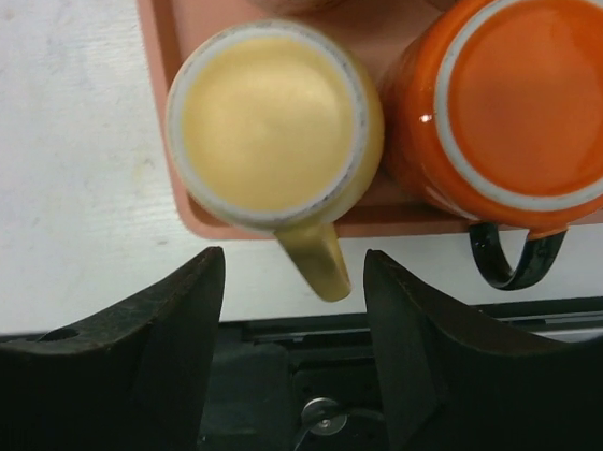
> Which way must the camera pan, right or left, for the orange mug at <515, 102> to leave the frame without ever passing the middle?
left
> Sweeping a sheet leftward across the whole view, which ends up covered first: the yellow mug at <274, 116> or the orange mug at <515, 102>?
the orange mug
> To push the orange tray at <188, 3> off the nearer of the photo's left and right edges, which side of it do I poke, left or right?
right
